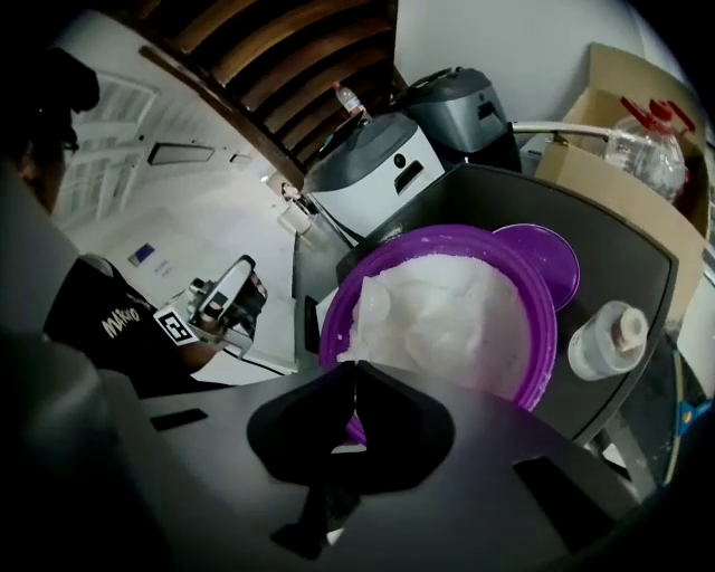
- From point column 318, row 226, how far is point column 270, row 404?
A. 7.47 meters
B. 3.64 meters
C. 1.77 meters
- B. 3.64 meters
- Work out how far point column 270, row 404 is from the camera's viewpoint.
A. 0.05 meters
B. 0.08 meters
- A. 0.05 meters
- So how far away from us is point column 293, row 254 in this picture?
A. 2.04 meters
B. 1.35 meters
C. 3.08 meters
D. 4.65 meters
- C. 3.08 meters
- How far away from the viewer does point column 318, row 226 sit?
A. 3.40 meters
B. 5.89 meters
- A. 3.40 meters
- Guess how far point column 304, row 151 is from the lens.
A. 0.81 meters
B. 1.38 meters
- B. 1.38 meters
